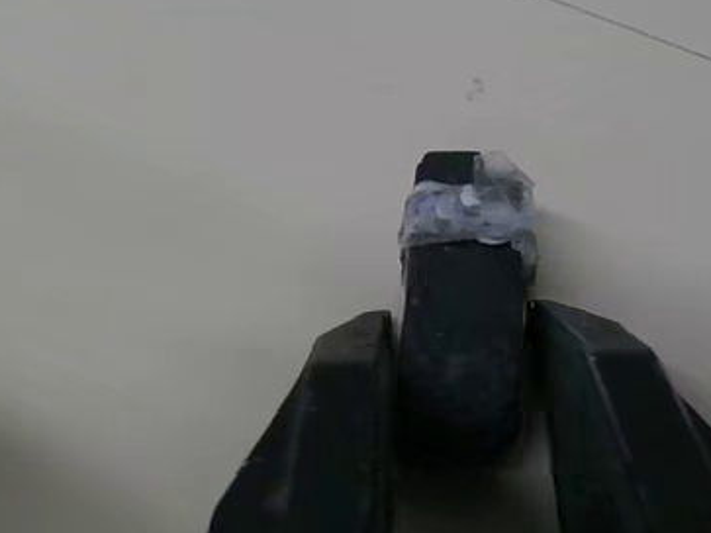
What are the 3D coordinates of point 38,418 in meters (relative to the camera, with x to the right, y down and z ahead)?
(-0.044, 0.021, 0.109)

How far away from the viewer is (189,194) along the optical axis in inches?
4.99

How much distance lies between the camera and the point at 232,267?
118mm

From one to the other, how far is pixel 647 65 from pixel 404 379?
84 millimetres

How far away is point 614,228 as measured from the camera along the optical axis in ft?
0.386

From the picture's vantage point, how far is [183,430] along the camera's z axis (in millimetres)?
105

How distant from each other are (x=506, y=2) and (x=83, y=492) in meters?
0.112

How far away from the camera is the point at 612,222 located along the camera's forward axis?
119 millimetres

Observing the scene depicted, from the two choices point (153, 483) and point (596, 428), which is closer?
point (596, 428)

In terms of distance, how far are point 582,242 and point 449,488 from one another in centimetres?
4.4

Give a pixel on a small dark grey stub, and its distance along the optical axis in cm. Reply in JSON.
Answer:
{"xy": [463, 296], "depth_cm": 9.2}

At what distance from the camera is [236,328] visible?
113mm

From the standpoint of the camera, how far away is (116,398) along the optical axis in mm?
109

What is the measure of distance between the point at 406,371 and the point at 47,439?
5.3 centimetres

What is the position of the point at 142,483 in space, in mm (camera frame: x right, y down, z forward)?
(-28, 28, 102)

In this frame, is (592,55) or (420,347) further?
(592,55)

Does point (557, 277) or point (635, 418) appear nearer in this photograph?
point (635, 418)

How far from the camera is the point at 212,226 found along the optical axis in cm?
12.3
